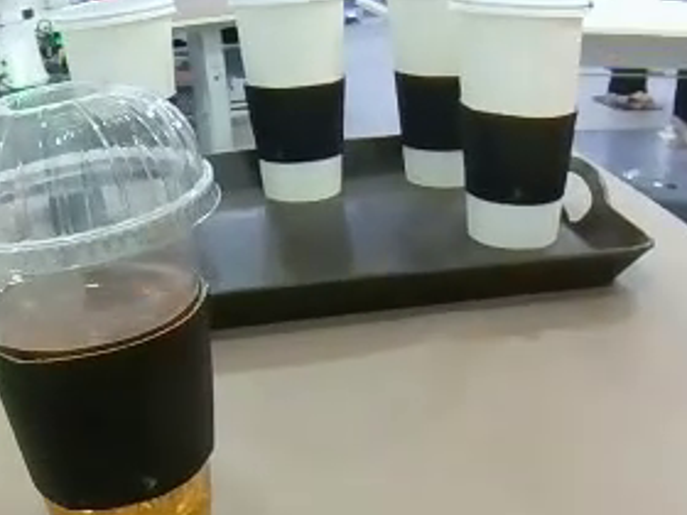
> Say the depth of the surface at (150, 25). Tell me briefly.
61.0 centimetres.
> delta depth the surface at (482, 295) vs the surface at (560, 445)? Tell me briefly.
13.8 centimetres.
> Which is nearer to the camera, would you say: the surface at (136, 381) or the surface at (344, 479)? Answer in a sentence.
The closer one is the surface at (136, 381).
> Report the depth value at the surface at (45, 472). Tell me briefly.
Roughly 27.0 centimetres.
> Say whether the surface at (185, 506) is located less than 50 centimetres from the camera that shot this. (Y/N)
Y
